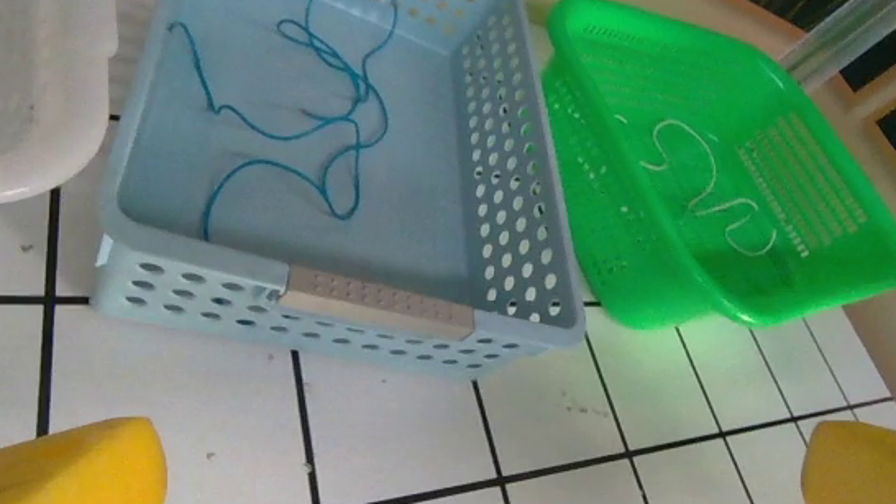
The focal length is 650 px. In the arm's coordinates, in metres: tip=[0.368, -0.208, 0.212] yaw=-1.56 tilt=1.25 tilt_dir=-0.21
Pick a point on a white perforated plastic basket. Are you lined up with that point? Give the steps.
White perforated plastic basket: at (33, 2)
Where the gripper would land if lowered straight down: below the picture
Offset right in the picture ≈ -0.116 m
Offset up in the picture ≈ 0.171 m
Picture right, in the arm's axes = (cos(yaw), sin(yaw)) = (cos(-1.56), sin(-1.56)) = (0.011, -1.000)
Picture up, in the arm's axes = (-sin(yaw), cos(yaw)) = (1.000, 0.011)
Move = offset right × picture right + offset up × picture up = -0.116 × (0.011, -1.000) + 0.171 × (1.000, 0.011) = (0.170, 0.118) m
Goal = tip + move = (0.368, -0.208) + (0.170, 0.118) = (0.538, -0.090) m
Length of the move = √(0.170² + 0.118²) = 0.207 m
Lined up (within 0.02 m)? 0.207 ≥ 0.02, so no
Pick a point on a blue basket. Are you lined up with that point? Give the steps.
Blue basket: at (448, 276)
Where the gripper would land if lowered straight down: below the picture
Offset right in the picture ≈ 0.107 m
Offset up in the picture ≈ 0.190 m
Picture right, in the arm's axes = (cos(yaw), sin(yaw)) = (cos(-1.56), sin(-1.56)) = (0.011, -1.000)
Picture up, in the arm's axes = (-sin(yaw), cos(yaw)) = (1.000, 0.011)
Move = offset right × picture right + offset up × picture up = 0.107 × (0.011, -1.000) + 0.190 × (1.000, 0.011) = (0.191, -0.105) m
Goal = tip + move = (0.368, -0.208) + (0.191, -0.105) = (0.559, -0.313) m
Length of the move = √(0.191² + (-0.105)²) = 0.218 m
Lined up (within 0.02 m)? 0.218 ≥ 0.02, so no
